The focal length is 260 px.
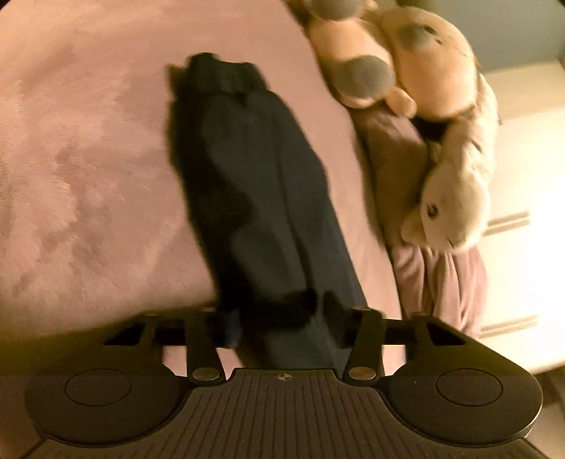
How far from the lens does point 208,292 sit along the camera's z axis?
0.127 metres

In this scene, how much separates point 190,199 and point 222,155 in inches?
1.11

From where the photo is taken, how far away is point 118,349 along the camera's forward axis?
6.2 centimetres

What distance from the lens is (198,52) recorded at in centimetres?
14.9

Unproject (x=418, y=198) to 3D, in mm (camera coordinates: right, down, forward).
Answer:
(264, -69, 462)

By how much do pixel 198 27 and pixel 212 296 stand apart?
197 millimetres

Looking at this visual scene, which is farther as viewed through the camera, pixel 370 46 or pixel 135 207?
pixel 370 46

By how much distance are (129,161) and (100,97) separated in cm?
3.7

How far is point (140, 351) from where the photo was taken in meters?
0.064

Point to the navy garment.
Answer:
(261, 184)

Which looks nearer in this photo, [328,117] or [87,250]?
[87,250]

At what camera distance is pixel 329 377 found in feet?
0.198

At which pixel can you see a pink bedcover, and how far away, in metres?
(88, 159), 0.083 metres

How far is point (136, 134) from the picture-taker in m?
0.104

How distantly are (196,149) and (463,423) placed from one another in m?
0.148

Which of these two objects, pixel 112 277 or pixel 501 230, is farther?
pixel 501 230

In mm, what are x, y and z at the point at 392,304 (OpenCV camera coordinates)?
(215, 138, 472)

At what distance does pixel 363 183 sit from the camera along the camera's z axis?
0.458 m

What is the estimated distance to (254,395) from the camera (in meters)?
0.053
